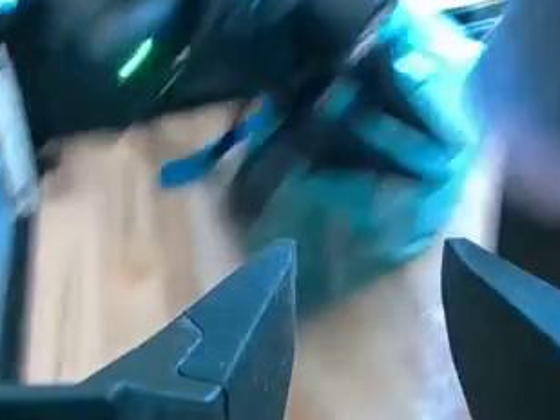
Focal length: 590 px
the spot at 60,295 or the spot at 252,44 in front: the spot at 252,44
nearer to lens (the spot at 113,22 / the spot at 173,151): the spot at 113,22
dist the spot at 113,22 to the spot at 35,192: 336 mm
